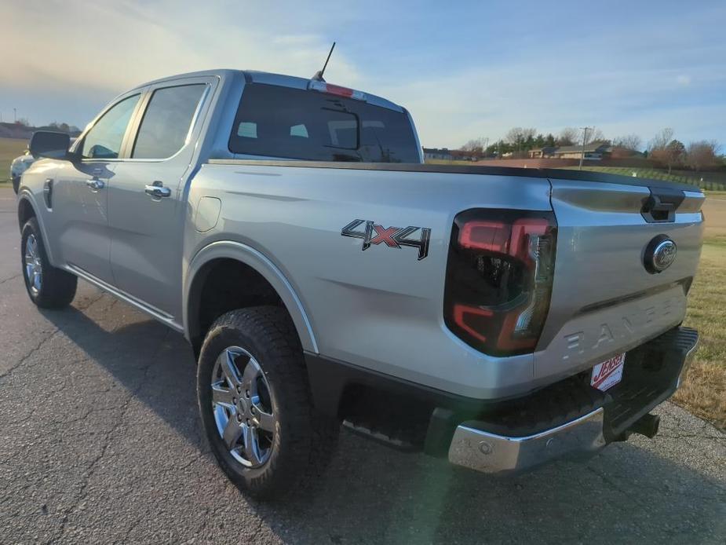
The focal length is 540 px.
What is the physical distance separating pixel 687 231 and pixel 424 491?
1677 mm

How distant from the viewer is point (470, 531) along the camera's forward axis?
90.4 inches

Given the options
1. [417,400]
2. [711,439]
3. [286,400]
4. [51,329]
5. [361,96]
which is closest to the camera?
[417,400]

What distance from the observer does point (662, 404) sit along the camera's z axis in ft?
11.8

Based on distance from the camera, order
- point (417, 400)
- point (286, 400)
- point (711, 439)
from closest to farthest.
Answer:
point (417, 400), point (286, 400), point (711, 439)

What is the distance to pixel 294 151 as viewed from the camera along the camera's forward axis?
337cm

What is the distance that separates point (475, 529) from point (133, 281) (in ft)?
8.05

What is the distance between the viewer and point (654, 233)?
205 centimetres

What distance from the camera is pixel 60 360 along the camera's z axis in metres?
3.85

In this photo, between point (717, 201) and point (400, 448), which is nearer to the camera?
point (400, 448)

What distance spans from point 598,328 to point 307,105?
2.27m

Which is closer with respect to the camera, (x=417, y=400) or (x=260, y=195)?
(x=417, y=400)

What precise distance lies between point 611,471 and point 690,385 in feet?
4.71

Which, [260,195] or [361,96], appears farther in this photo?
[361,96]

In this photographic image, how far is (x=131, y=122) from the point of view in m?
3.68

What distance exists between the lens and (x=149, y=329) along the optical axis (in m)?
4.70

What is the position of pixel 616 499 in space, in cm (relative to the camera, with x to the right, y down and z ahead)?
(121, 109, 257)

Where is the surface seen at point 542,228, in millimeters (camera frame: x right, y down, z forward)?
(533, -132, 1591)

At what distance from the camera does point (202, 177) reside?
271 cm

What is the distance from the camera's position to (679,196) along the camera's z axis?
2.19 metres

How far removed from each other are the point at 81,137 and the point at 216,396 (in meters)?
2.80

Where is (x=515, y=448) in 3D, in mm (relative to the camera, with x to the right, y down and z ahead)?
(466, 539, 1642)

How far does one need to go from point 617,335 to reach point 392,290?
93 cm
